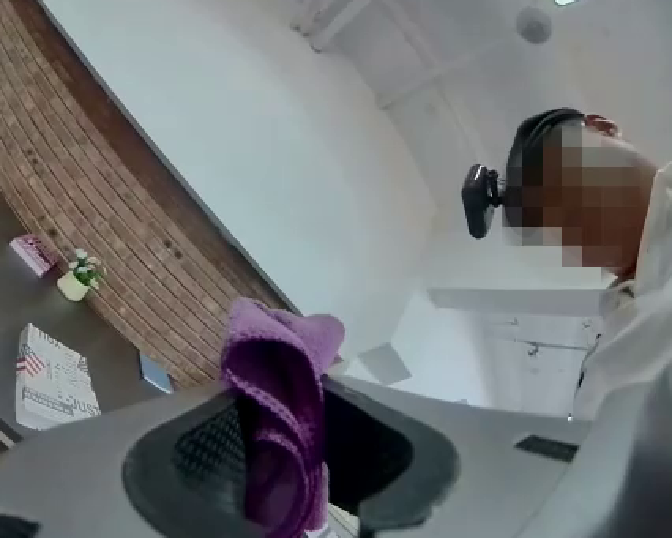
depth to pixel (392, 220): 1.74 m
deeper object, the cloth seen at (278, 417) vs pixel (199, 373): Pixel (199, 373)
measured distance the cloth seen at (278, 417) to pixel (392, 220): 1.76 m
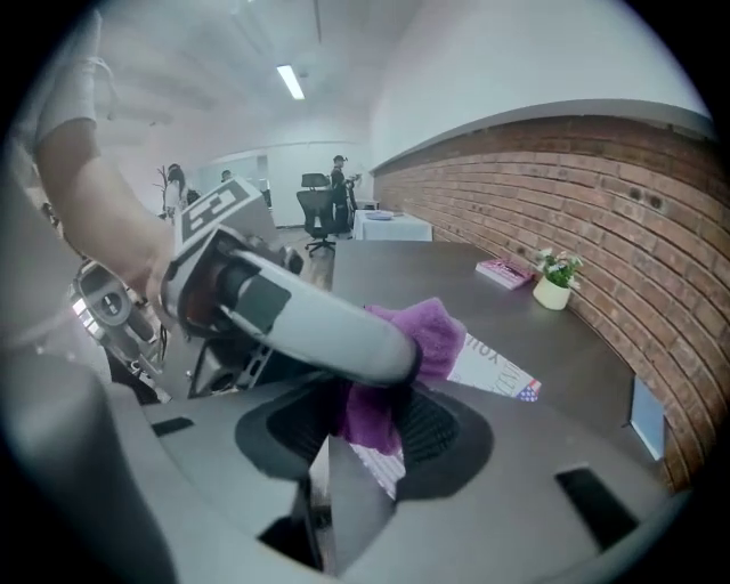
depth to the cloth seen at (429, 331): 0.08 m
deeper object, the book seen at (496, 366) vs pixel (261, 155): Pixel (261, 155)
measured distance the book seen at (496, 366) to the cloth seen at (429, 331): 0.24 m
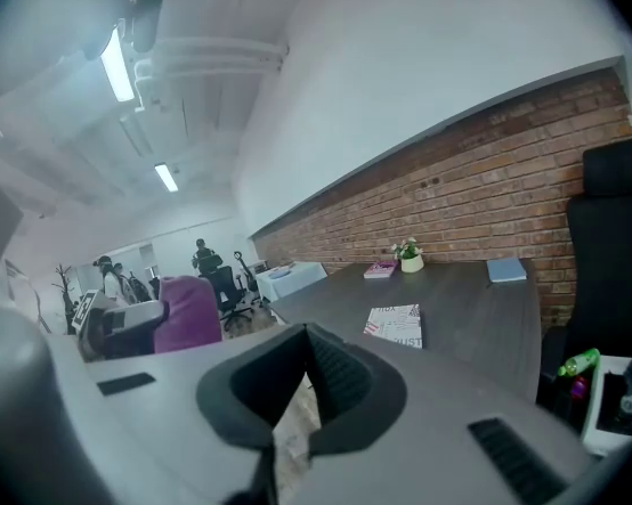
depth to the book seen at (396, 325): 0.49 m
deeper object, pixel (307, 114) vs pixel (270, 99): Pixel (270, 99)
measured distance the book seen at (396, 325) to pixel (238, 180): 3.97 m
